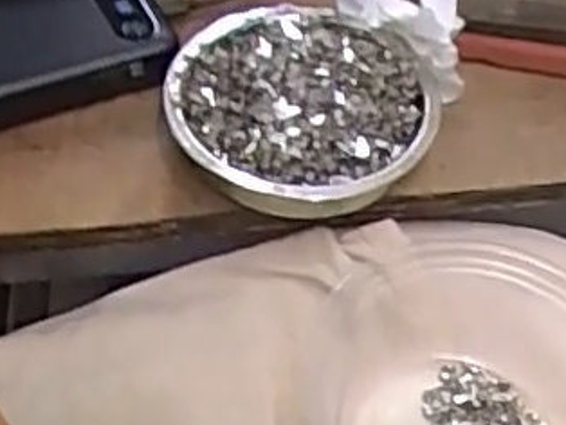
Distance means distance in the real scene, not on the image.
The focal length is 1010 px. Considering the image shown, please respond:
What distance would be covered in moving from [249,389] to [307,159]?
0.351 ft

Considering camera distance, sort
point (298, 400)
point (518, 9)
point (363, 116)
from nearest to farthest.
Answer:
1. point (298, 400)
2. point (363, 116)
3. point (518, 9)

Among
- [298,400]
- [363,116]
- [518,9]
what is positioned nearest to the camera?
[298,400]

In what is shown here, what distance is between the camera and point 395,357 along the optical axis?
0.435 meters

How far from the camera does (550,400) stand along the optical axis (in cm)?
42.2

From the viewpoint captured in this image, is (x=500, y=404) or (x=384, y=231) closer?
(x=500, y=404)

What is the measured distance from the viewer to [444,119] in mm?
501

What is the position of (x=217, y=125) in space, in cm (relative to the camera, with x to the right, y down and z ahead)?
(-3.0, -4.0, 46.7)

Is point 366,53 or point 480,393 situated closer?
point 480,393

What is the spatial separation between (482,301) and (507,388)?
0.039 meters

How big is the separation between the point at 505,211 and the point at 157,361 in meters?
0.184

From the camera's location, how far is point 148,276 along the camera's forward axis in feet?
1.590

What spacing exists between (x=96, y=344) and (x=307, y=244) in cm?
10.5

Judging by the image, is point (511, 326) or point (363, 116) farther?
point (363, 116)

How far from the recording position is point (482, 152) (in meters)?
0.499

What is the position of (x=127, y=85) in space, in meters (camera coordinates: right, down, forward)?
(-0.074, -0.061, 0.491)

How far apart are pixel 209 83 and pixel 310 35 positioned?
0.190 ft

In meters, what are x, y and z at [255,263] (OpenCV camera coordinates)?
(-0.013, 0.024, 0.469)

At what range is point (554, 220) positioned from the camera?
1.633 ft

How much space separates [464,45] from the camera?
526 mm

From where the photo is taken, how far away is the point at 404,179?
0.453m

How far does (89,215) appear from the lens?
458 mm

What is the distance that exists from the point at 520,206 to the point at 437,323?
3.42 inches
